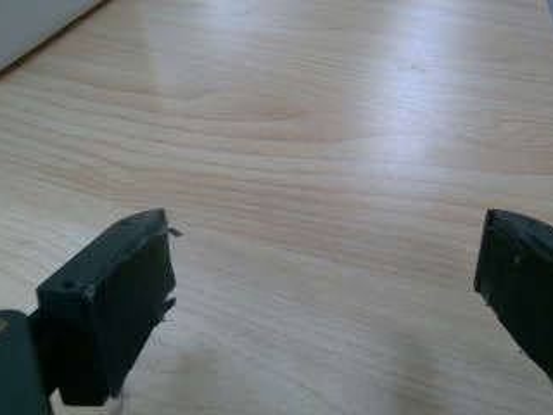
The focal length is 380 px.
> Tell me which of point (x=116, y=63) and point (x=320, y=166) sits nearer to the lens.
point (x=320, y=166)
> What's the camera depth reading for point (x=82, y=355) in metres? No need to be exact. Digits only.
0.06
> How far is point (x=277, y=389) from me, looking through this camera in metres? No need to be exact. Digits only.
0.11
> Which is at less depth: point (x=263, y=78) or point (x=242, y=286)?
point (x=242, y=286)
